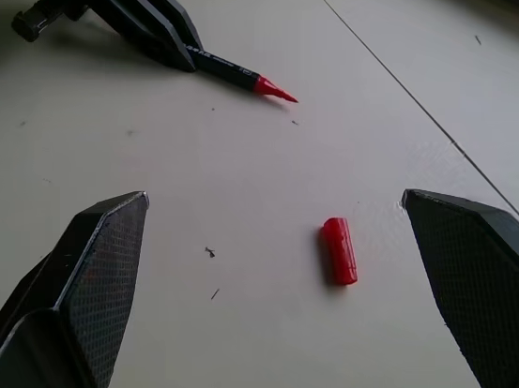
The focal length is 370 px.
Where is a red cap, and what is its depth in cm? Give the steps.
Position in the image: (338, 251)
Edges: (332, 217), (346, 285)
Apparent size = √((346 - 332)² + (285 - 217)²) = 69 px
True size ≈ 3.4 cm
Depth = focal length · true size / apparent size = 370 · 3.4 / 69 = 18.2 cm
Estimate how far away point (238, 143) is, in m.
0.211
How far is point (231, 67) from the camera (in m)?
0.235
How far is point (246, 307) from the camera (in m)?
0.157
